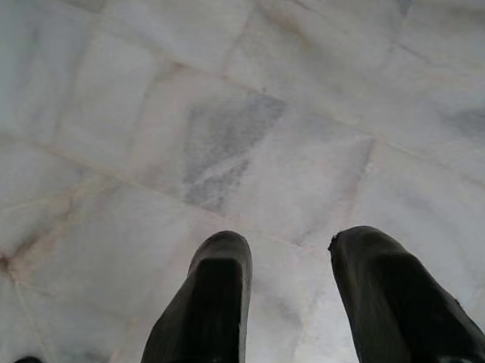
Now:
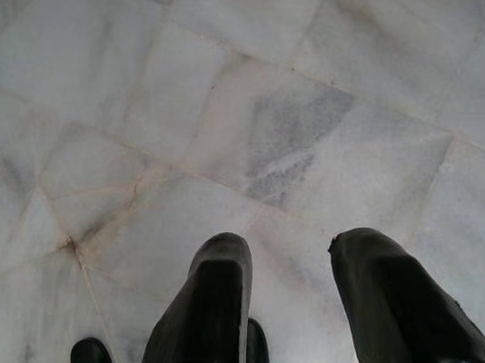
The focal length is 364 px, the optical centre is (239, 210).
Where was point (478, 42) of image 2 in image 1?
[393, 52]
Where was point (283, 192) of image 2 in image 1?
[221, 197]
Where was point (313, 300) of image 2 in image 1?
[254, 301]
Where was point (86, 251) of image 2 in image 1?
[20, 267]
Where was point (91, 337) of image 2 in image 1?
[28, 356]
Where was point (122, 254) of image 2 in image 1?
[58, 268]
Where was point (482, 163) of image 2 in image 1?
[402, 163]
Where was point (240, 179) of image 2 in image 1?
[178, 186]
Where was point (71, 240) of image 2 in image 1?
[2, 256]
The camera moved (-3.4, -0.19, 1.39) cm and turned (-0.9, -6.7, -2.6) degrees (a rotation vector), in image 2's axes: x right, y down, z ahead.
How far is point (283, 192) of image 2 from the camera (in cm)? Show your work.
Match in image 1: (221, 197)
Lens distortion: small
With the camera's turn undone = (221, 197) rotated by (0.9, 6.7, 2.6) degrees = (264, 191)
Disparity in x = 264 - 283 = -19 px
Pixels from centre = 264 - 239 = 25 px
Depth = (focal length × move right - pixels from centre × move ahead) / disparity = (364 × (-3.4) - 25 × 1.39) / (-19) = (-1237.6 - 34.75) / (-19) = -1272.35 / (-19) = 67.0 cm
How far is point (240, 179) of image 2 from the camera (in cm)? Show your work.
Match in image 1: (178, 186)
Lens distortion: small
With the camera's turn undone = (178, 186) rotated by (0.9, 6.7, 2.6) degrees = (222, 179)
Disparity in x = 222 - 240 = -18 px
Pixels from centre = 222 - 239 = -17 px
Depth = (focal length × move right - pixels from centre × move ahead) / disparity = (364 × (-3.4) - (-17) × 1.39) / (-18) = (-1237.6 - (-23.63)) / (-18) = -1213.97 / (-18) = 67.4 cm
